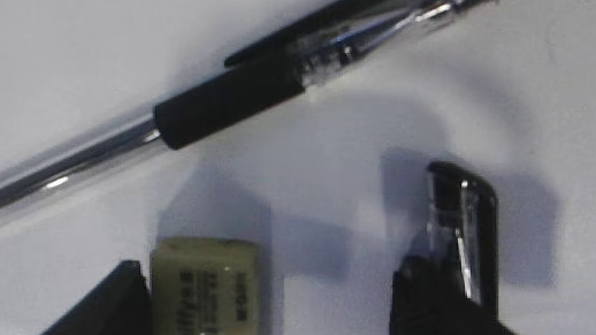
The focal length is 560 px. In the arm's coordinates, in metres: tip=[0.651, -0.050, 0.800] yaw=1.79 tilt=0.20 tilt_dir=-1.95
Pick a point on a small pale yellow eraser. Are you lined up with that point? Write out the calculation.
Small pale yellow eraser: at (208, 320)
Where the gripper would land: (268, 275)
Offset right in the picture ≈ -0.011 m
Offset up in the picture ≈ -0.007 m
Picture right, in the arm's axes = (cos(yaw), sin(yaw)) = (cos(1.79), sin(1.79)) = (-0.217, 0.976)
Picture up, in the arm's axes = (-sin(yaw), cos(yaw)) = (-0.976, -0.217)
Move = offset right · picture right + offset up · picture up = -0.011 · (-0.217, 0.976) + (-0.007) · (-0.976, -0.217) = (0.009, -0.009) m
Goal = tip + move = (0.651, -0.050) + (0.009, -0.009) = (0.660, -0.059) m
Length of the move = √(0.009² + (-0.009)²) = 0.013 m
Lined up (within 0.02 m)? 0.013 < 0.02, so yes
